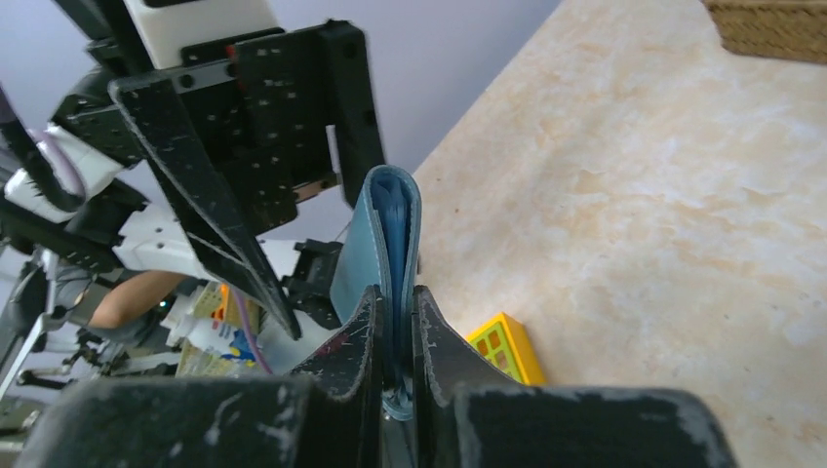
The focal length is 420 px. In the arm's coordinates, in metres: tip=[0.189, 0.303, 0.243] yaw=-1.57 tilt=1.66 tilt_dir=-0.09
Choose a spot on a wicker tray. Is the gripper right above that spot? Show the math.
Wicker tray: at (767, 28)
Where the gripper would land: (402, 294)
Offset right in the image ≈ 0.206 m
Offset up in the image ≈ 0.248 m
Image right, in the arm's axes = (cos(yaw), sin(yaw)) = (cos(-1.57), sin(-1.57)) = (0.001, -1.000)
Image up, in the arm's axes = (-sin(yaw), cos(yaw)) = (1.000, 0.001)
Move = offset right × image right + offset up × image up = 0.206 × (0.001, -1.000) + 0.248 × (1.000, 0.001) = (0.248, -0.206) m
Goal = tip + move = (0.189, 0.303) + (0.248, -0.206) = (0.437, 0.097) m
Distance to move = √(0.248² + (-0.206)²) = 0.322 m
Lined up (within 0.02 m)? 0.322 ≥ 0.02, so no
